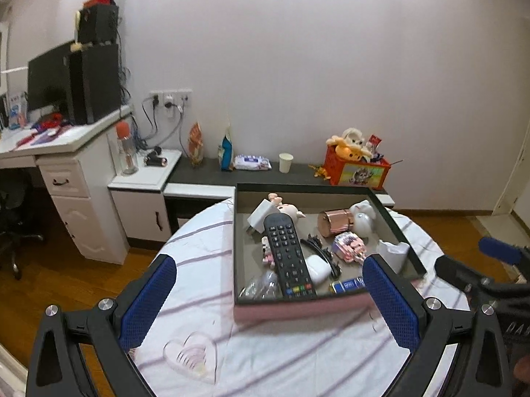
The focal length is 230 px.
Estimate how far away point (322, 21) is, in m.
0.887
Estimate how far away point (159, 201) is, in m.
0.960
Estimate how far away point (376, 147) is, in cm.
123.1
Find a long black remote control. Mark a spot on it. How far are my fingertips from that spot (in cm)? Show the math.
Where the fingertips would meet: pixel (266, 249), depth ≈ 13.1 cm
Long black remote control: pixel (283, 241), depth ≈ 31.8 cm
Ahead = object depth - fingertip depth = 31.8 - 13.1 = 18.7 cm
Right of the fingertips ≈ 2.4 cm
Down from the fingertips ≈ 3.9 cm
Distance = √(ahead² + right² + down²) = √(18.7² + 2.4² + 3.9²) = 19.3 cm
